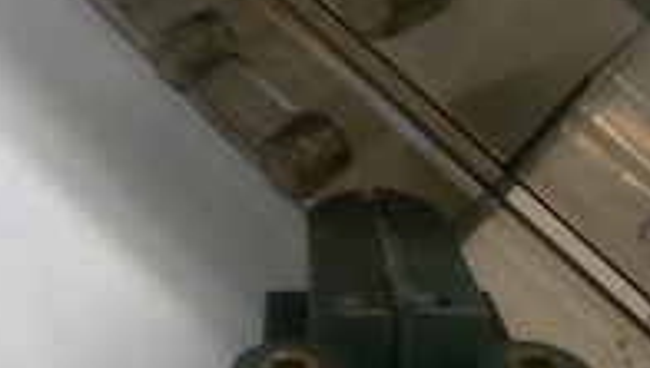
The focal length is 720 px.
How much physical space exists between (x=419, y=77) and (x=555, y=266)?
30mm

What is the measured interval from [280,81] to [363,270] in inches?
1.68

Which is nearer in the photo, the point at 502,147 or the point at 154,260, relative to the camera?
the point at 502,147

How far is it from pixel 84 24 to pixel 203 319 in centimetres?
6.3

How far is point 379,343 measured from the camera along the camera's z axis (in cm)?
7.4

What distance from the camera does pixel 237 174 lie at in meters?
0.127

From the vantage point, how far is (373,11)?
0.273ft

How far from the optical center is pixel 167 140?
12.7cm

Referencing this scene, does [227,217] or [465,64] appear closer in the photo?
[465,64]

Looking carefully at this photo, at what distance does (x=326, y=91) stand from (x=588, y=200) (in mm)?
41

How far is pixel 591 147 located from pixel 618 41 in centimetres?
1.3

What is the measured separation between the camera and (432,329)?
73 mm

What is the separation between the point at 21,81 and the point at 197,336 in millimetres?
56

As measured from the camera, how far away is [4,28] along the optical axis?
13.0 centimetres

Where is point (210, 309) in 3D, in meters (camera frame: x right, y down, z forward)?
(-0.018, 0.020, 0.112)

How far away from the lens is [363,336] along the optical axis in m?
0.074

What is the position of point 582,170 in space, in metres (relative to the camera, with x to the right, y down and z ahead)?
(0.031, -0.002, 0.087)

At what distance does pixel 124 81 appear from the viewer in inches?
5.18

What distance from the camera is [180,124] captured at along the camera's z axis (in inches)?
5.12

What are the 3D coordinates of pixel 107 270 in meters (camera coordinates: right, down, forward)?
(-0.034, 0.014, 0.111)
